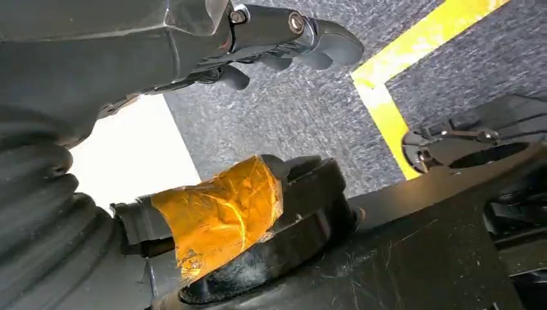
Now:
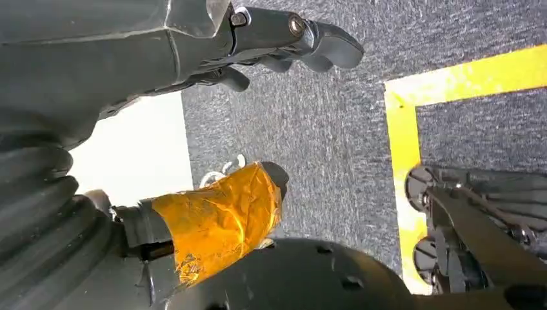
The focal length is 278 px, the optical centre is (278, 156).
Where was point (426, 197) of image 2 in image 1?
[421, 155]
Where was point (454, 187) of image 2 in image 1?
[442, 136]
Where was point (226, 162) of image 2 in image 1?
hidden
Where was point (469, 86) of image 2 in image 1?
[418, 48]
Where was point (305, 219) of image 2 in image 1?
hidden
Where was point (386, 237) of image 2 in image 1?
hidden
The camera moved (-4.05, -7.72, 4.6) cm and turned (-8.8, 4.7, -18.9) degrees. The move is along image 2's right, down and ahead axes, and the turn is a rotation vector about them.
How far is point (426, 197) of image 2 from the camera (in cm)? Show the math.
In image 1: (421, 155)
Lens distortion: small
With the camera's turn undone = (421, 155) rotated by (8.8, -4.7, 18.9) degrees = (393, 155)
Parallax in y = 155 − 197 = -42 px
Pixels from centre = 155 − 156 = -1 px
Depth = (focal length × move down − pixels from centre × move ahead) ÷ parallax = (278 × (-7.72) − (-1) × 4.6) ÷ (-42) = (-2146.16 − (-4.6)) ÷ (-42) = -2141.56 ÷ (-42) = 51.0 cm
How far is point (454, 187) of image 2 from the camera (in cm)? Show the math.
In image 1: (442, 136)
Lens distortion: small
With the camera's turn undone = (442, 136) rotated by (8.8, -4.7, 18.9) degrees = (419, 144)
Parallax in y = 144 − 187 = -43 px
Pixels from centre = 144 − 156 = -12 px
Depth = (focal length × move down − pixels from centre × move ahead) ÷ parallax = (278 × (-7.72) − (-12) × 4.6) ÷ (-43) = (-2146.16 − (-55.2)) ÷ (-43) = -2090.96 ÷ (-43) = 48.6 cm
